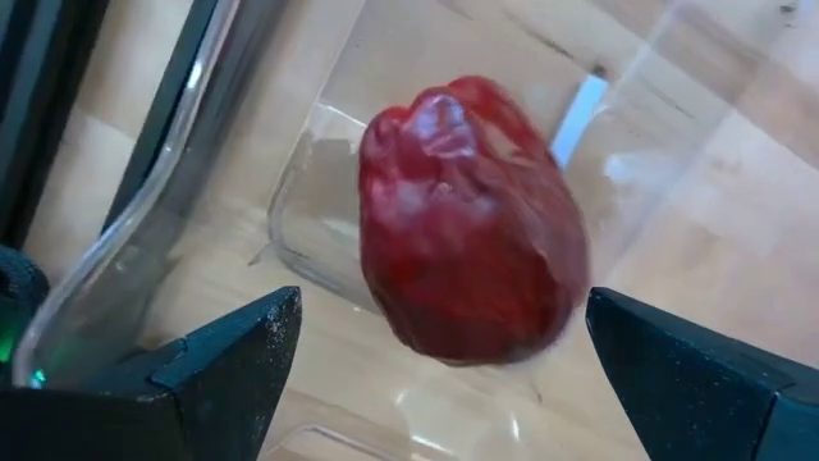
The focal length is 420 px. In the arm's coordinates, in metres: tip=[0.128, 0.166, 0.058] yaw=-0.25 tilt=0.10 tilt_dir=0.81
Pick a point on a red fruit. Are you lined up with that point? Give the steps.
Red fruit: pixel (476, 251)
Spot straight below the gripper: (447, 296)
Error right in the image ≈ 0.007 m
Error up in the image ≈ 0.013 m
Image right, in the arm's axes = (cos(yaw), sin(yaw)) = (cos(-0.25), sin(-0.25)) = (0.969, -0.247)
Image up, in the arm's axes = (-sin(yaw), cos(yaw)) = (0.247, 0.969)
Move = error right × image right + error up × image up = 0.007 × (0.969, -0.247) + 0.013 × (0.247, 0.969) = (0.010, 0.011) m
New position = tip + move = (0.128, 0.166) + (0.010, 0.011) = (0.138, 0.177) m
Length of the move = √(0.010² + 0.011²) = 0.015 m
Lined up (within 0.02 m)? 0.015 < 0.02, so yes
